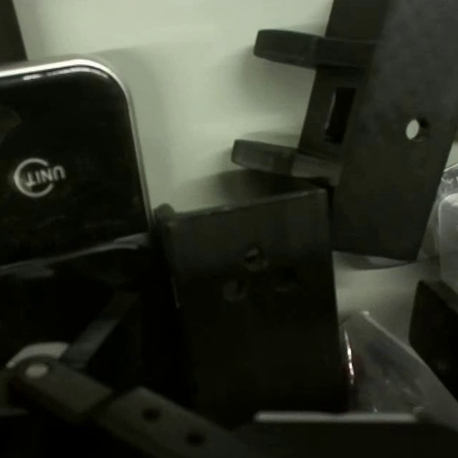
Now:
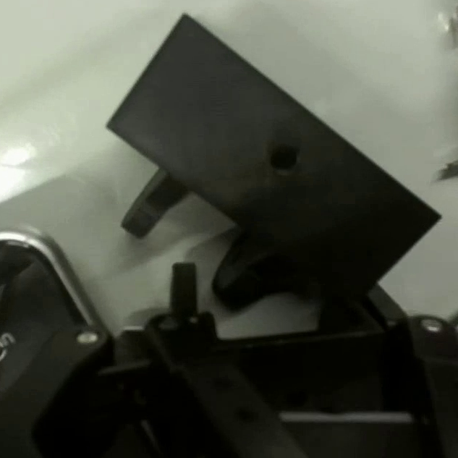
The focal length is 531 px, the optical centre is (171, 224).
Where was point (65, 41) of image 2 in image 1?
out of view
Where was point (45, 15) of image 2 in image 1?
out of view
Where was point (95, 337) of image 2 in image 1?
on the gripper
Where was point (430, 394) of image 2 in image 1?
on the gripper
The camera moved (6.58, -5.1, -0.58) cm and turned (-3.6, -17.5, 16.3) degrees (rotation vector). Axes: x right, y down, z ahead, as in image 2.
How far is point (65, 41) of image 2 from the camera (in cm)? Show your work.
In image 1: out of view, so can't triangulate
Depth ≈ 15.4 cm
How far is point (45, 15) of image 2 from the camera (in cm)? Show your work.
In image 1: out of view, so can't triangulate
Depth ≈ 15.2 cm
